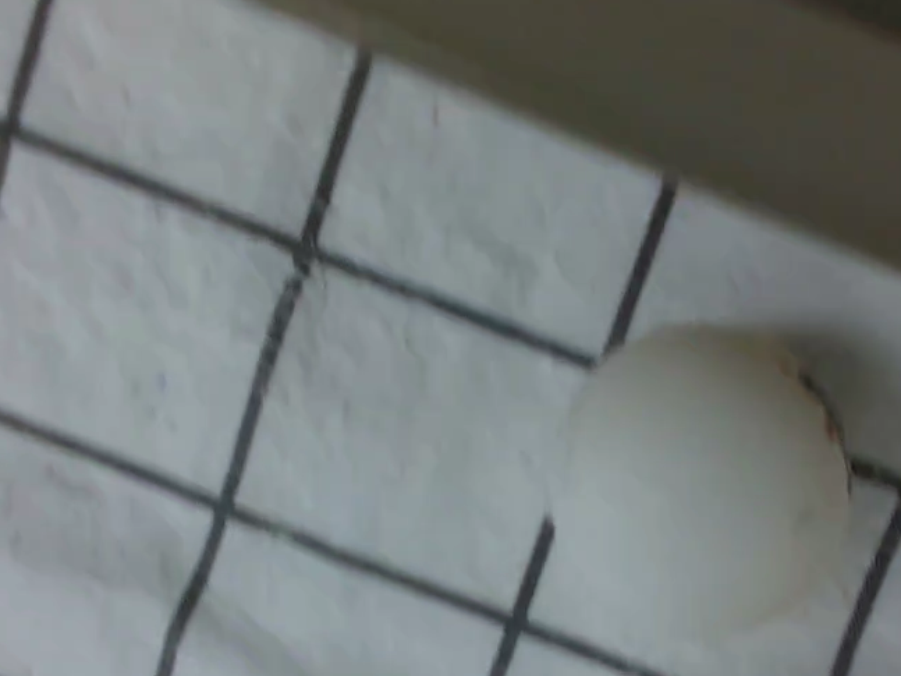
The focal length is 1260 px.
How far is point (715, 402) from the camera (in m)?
0.15
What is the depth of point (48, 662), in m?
0.20
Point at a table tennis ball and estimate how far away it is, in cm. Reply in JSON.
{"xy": [703, 488], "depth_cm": 15.3}
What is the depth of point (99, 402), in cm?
19.4
